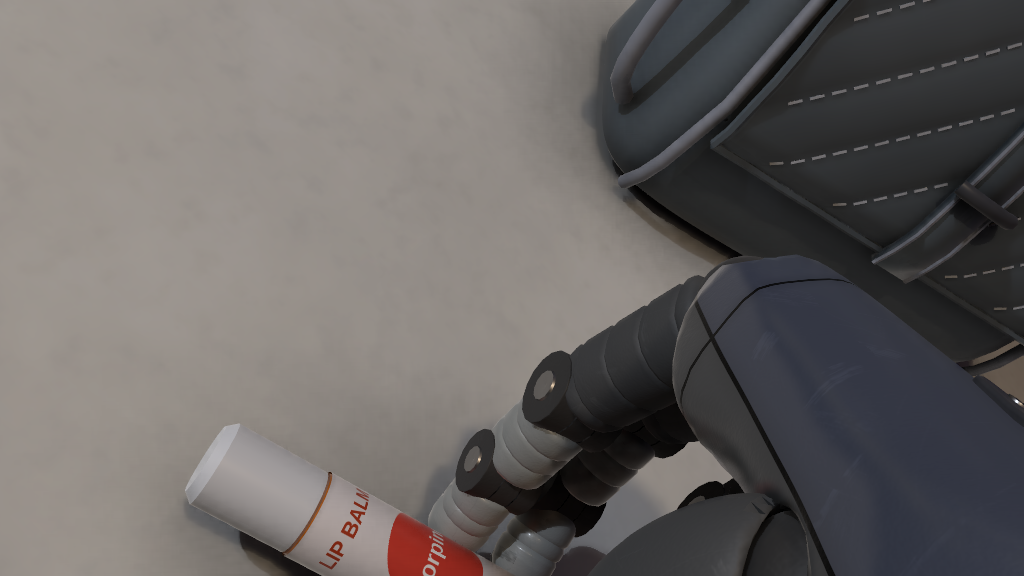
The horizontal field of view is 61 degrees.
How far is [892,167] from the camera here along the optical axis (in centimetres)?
28.8

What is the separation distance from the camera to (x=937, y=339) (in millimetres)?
362

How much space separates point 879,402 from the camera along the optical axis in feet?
0.316

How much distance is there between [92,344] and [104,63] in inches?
3.00

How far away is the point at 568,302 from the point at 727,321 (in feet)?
0.494

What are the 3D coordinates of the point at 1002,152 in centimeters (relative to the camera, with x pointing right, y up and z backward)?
(16.1, 4.4, -28.6)

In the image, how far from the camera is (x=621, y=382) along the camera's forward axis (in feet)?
0.511

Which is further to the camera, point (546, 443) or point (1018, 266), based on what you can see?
point (1018, 266)

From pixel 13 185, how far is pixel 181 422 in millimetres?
64

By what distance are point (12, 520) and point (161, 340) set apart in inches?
1.86

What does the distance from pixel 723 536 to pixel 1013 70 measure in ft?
0.793

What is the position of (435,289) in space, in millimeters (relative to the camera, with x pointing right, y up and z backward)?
(-22, 0, -247)

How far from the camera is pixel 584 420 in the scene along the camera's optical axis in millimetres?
165

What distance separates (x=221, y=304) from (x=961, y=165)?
23.9 centimetres

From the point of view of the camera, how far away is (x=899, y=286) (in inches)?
13.23

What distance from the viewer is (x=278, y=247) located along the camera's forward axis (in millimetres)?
223

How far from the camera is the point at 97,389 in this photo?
0.597ft

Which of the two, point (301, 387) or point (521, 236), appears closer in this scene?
point (301, 387)

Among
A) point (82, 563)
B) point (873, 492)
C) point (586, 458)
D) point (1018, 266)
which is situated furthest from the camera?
point (1018, 266)

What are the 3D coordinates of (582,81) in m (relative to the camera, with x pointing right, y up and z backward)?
(0.027, 0.079, -0.335)

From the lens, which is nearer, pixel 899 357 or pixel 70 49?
pixel 899 357

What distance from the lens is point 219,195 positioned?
0.220 m

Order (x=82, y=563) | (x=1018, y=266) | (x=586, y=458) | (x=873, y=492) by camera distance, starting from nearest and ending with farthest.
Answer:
1. (x=873, y=492)
2. (x=82, y=563)
3. (x=586, y=458)
4. (x=1018, y=266)
